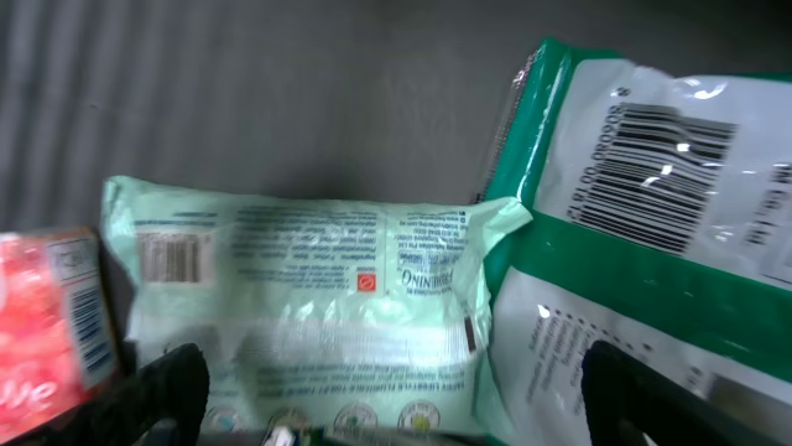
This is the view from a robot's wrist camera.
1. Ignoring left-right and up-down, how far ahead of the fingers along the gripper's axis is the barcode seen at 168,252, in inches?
About 1.3 in
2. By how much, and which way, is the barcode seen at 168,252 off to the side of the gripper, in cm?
6.8 cm left
